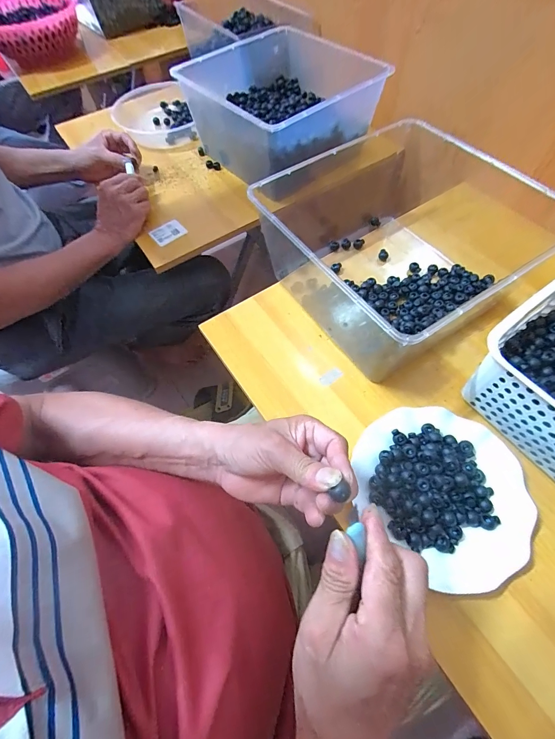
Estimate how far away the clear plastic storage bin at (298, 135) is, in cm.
66.8
